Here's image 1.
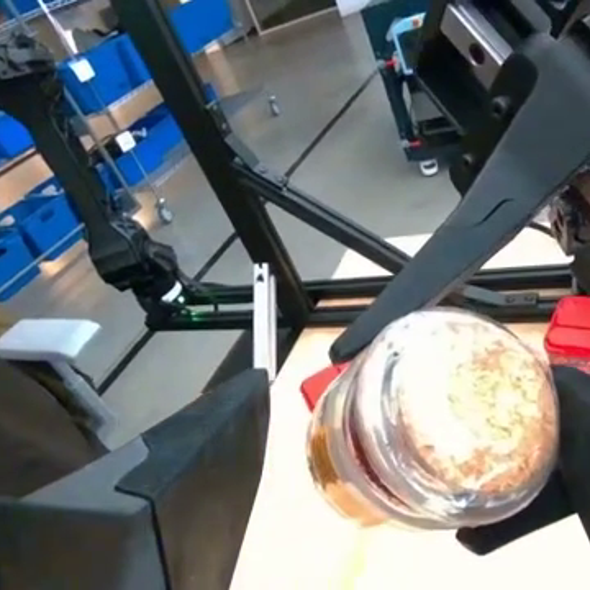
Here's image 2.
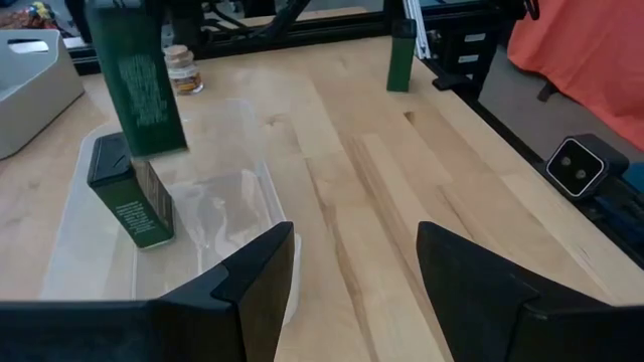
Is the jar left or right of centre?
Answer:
Left.
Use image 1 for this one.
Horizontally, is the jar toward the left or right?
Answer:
Right.
